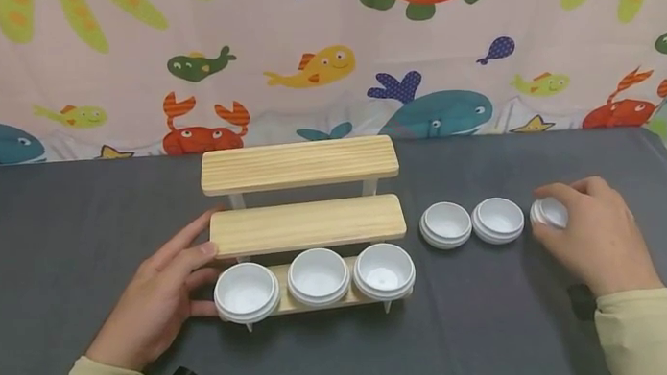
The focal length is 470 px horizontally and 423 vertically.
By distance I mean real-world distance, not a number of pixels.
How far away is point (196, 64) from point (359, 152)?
0.24 metres

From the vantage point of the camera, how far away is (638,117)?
0.69 metres

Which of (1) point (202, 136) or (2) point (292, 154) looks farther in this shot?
(1) point (202, 136)

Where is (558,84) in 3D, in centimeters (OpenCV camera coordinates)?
(31.1, -15.9, 62.8)

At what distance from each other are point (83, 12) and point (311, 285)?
1.319ft

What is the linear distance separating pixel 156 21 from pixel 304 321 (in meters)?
0.40

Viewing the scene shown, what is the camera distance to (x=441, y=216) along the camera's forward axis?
22.02 inches

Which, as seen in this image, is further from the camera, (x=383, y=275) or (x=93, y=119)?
(x=93, y=119)

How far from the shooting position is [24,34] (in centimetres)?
51.2

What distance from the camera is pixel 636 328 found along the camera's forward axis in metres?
0.39

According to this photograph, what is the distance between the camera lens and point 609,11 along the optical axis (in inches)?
21.05

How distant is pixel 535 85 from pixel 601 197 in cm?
23.2

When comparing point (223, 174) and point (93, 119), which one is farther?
point (93, 119)

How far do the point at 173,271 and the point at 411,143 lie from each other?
16.32 inches

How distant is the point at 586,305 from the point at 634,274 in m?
0.08

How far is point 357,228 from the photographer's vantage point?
0.47m

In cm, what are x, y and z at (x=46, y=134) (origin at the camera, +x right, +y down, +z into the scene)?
(-39.0, -8.1, 64.6)

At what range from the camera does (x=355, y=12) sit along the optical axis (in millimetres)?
518

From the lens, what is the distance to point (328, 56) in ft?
1.86

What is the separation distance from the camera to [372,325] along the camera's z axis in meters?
0.52

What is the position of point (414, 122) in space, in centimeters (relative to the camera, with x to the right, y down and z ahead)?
(12.0, -10.7, 67.7)
